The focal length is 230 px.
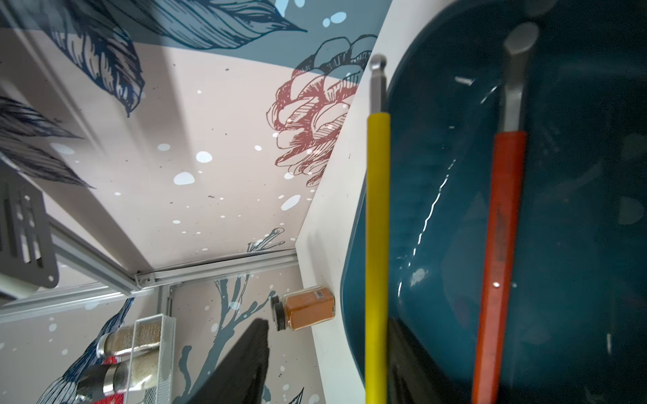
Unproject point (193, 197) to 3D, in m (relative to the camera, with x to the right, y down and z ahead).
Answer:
(-0.238, -0.005, 0.414)

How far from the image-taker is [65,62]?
0.710 ft

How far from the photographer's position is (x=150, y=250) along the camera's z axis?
51.3 centimetres

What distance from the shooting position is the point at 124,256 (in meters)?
0.50

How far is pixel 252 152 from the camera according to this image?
36.7cm

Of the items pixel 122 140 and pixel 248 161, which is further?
pixel 248 161

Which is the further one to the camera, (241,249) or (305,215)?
(241,249)

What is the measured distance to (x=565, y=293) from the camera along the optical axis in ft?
0.37

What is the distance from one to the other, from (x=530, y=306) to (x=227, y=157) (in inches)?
14.85

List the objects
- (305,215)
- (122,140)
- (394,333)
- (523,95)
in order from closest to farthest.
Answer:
(394,333)
(523,95)
(122,140)
(305,215)

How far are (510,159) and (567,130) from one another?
0.02 m

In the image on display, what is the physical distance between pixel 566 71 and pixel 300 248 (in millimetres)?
567

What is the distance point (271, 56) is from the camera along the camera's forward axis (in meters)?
0.26

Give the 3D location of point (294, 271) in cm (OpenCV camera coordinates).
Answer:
(-9.3, 20.8, 70.4)

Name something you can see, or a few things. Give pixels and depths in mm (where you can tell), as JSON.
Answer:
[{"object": "red hex key", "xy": [501, 245], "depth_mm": 131}, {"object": "yellow hex key", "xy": [377, 227]}]

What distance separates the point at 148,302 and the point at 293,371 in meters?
0.40

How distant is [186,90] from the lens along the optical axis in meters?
0.27

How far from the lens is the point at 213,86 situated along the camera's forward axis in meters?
0.27
